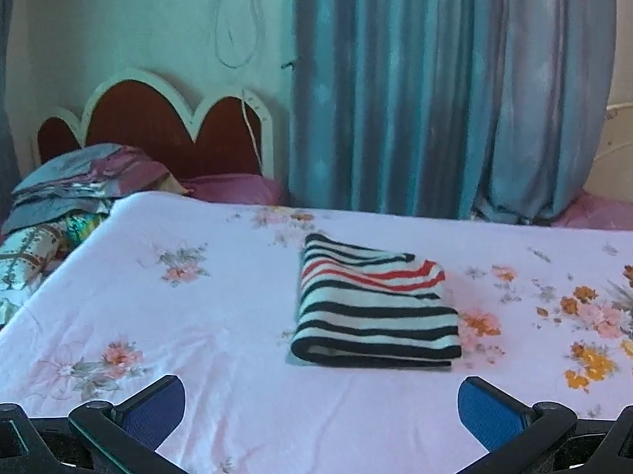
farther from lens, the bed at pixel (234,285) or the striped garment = the bed
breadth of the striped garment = 228 millimeters
